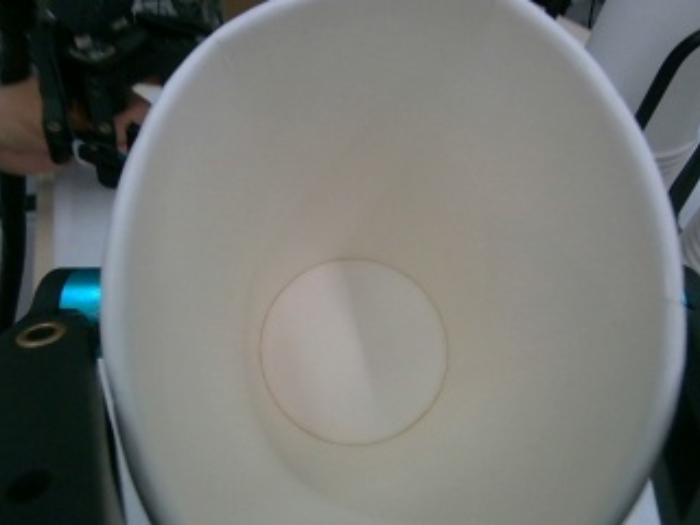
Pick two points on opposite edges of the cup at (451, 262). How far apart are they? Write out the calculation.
Physical size ≈ 8.3 cm
Endpoints: (103, 262), (679, 262)
Size in the image = 679 − 103 = 576 px
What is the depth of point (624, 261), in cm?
7.3
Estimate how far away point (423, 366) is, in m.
0.122
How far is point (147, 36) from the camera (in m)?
0.278
